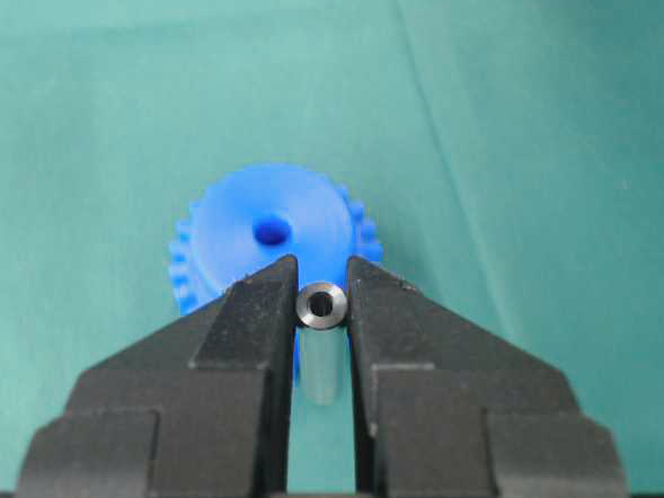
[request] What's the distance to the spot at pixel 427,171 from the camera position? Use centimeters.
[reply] 32.9cm
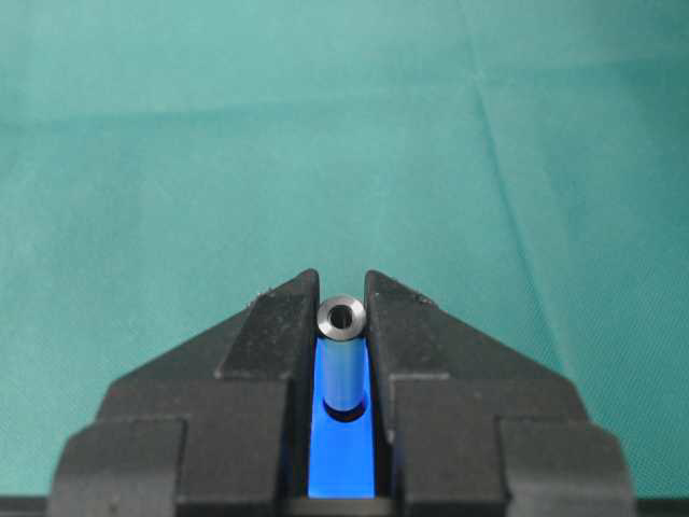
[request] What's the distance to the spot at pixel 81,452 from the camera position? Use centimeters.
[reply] 8.0cm
